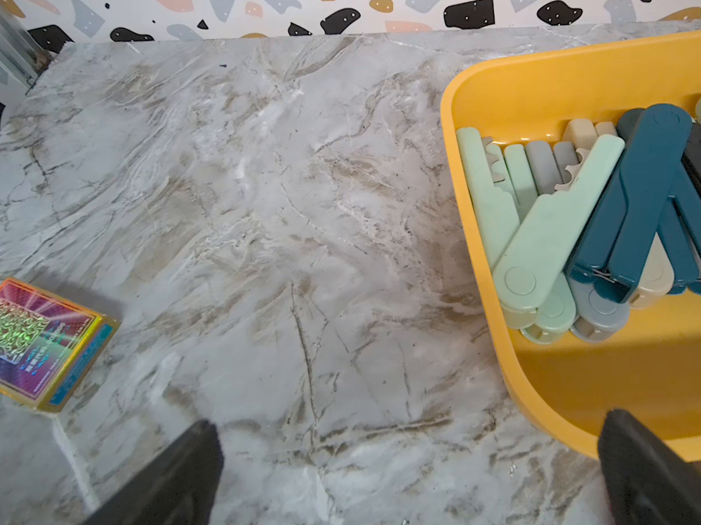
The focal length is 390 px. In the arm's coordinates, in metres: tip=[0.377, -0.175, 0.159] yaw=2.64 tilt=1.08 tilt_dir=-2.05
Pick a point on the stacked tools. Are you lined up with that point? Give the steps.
Stacked tools: pixel (633, 193)
Going straight down, the gripper lands at: (411, 477)
Gap right in the picture ≈ 0.139 m
Gap up in the picture ≈ 0.133 m
Picture right, in the arm's axes = (cos(yaw), sin(yaw)) = (cos(2.64), sin(2.64)) = (-0.877, 0.481)
Picture up, in the arm's axes = (-sin(yaw), cos(yaw)) = (-0.481, -0.877)
Move = gap right × picture right + gap up × picture up = 0.139 × (-0.877, 0.481) + 0.133 × (-0.481, -0.877) = (-0.186, -0.050) m
Target = tip + move = (0.377, -0.175) + (-0.186, -0.050) = (0.191, -0.225) m
Length of the move = √((-0.186)² + (-0.050)²) = 0.193 m
Lined up (within 0.02 m)? 0.193 ≥ 0.02, so no
